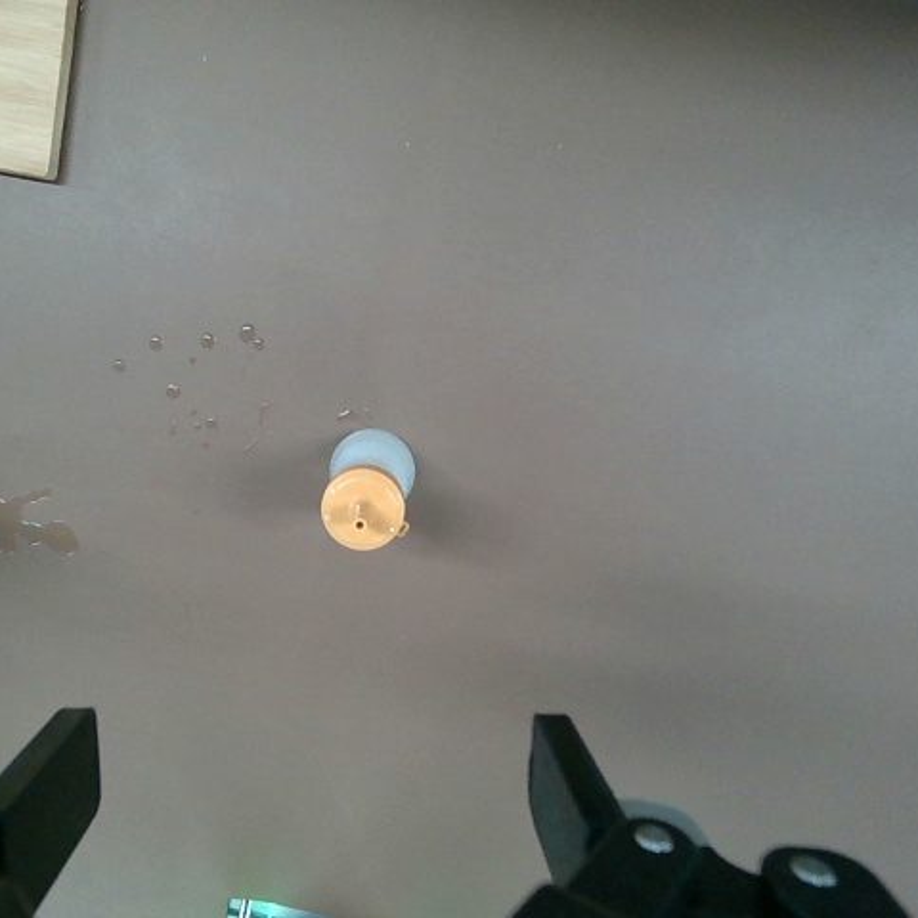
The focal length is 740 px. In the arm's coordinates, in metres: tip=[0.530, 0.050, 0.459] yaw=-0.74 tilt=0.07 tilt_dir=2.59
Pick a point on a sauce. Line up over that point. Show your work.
Sauce: at (368, 496)
Where the gripper would land: (380, 497)
Offset right in the image ≈ -0.008 m
Offset up in the image ≈ 0.000 m
Image right, in the arm's axes = (cos(yaw), sin(yaw)) = (cos(-0.74), sin(-0.74)) = (0.738, -0.674)
Image up, in the arm's axes = (-sin(yaw), cos(yaw)) = (0.674, 0.738)
Move = offset right × image right + offset up × image up = -0.008 × (0.738, -0.674) + 0.000 × (0.674, 0.738) = (-0.006, 0.005) m
New position = tip + move = (0.530, 0.050) + (-0.006, 0.005) = (0.524, 0.055) m
Distance to move = √((-0.006)² + 0.005²) = 0.008 m
Lined up already (within 0.02 m)? 0.008 < 0.02, so yes
